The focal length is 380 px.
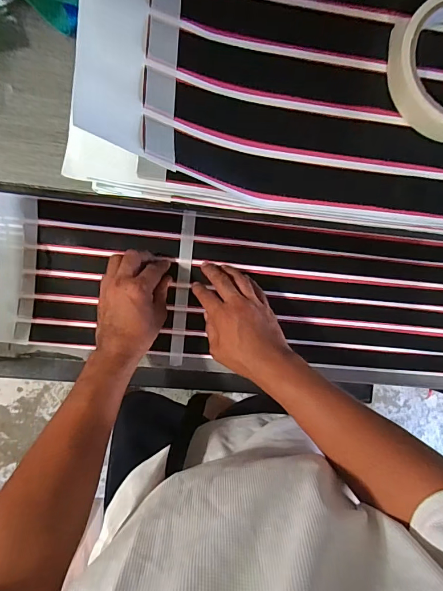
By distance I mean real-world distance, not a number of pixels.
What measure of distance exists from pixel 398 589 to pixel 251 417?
0.334 metres

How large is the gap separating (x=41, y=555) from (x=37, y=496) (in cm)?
4.7

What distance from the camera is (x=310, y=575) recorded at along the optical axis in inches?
9.12

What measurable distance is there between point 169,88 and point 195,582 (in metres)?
0.314

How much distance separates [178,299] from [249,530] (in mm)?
340

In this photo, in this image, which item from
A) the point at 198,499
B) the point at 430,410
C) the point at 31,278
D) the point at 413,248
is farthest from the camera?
the point at 430,410

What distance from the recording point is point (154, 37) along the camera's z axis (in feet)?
0.791

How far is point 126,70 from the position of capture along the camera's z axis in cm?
22.7

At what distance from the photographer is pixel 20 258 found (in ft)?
1.793

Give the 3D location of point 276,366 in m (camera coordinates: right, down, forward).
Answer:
(0.065, 0.085, 0.442)

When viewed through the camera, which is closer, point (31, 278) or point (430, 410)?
point (31, 278)

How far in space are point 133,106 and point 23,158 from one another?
0.320ft

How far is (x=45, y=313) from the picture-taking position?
0.555m

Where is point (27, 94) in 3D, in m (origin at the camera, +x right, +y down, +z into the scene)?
(-0.132, -0.136, 0.270)

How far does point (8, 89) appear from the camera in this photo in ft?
0.877

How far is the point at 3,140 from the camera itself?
268 millimetres

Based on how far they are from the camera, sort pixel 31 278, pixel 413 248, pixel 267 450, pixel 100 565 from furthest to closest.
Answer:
pixel 413 248
pixel 31 278
pixel 267 450
pixel 100 565

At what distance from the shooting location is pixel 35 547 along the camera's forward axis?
30.1 cm

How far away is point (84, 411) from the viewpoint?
39.7 cm

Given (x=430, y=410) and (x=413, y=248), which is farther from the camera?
(x=430, y=410)

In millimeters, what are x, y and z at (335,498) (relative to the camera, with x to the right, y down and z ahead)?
(103, 185, 332)

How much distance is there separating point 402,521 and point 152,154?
0.340 metres

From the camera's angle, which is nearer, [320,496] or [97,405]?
[320,496]
